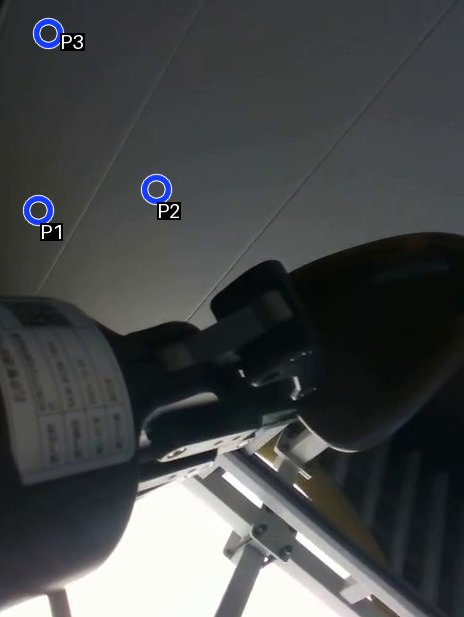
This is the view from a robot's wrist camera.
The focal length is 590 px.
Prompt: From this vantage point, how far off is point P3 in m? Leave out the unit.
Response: 1.24

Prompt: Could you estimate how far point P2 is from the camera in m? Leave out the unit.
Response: 1.38

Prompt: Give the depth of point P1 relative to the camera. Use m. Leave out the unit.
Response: 1.56

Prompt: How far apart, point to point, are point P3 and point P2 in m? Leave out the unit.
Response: 0.38

